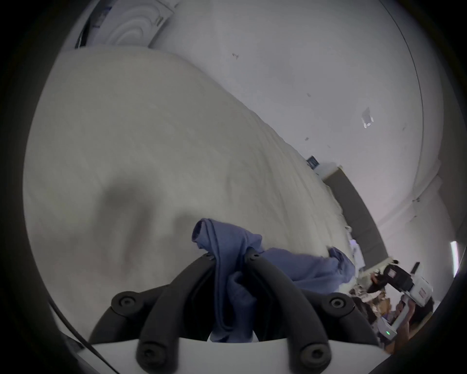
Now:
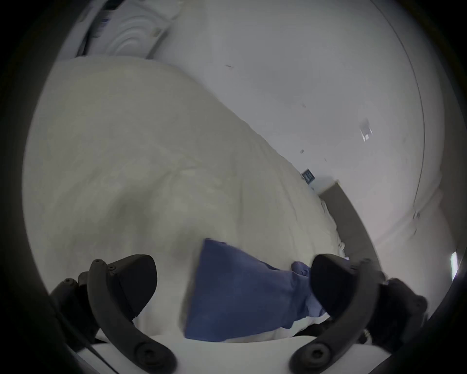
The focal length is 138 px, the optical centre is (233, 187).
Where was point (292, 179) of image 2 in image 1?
[302, 167]
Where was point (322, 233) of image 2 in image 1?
[332, 217]
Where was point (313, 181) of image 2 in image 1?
[318, 167]
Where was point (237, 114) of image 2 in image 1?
[244, 104]
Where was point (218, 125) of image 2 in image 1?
[238, 119]
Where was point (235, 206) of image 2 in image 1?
[277, 201]
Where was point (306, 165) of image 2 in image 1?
[311, 152]
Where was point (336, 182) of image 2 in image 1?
[339, 168]
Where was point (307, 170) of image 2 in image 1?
[311, 157]
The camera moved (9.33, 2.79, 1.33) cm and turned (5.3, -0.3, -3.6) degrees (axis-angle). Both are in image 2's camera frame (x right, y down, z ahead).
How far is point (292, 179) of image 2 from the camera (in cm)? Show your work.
In image 1: (302, 167)
Lens distortion: too large to triangulate
Depth ≈ 86.6 cm
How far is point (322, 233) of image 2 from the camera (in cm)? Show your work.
In image 1: (332, 217)
Lens distortion: too large to triangulate
Depth ≈ 70.1 cm
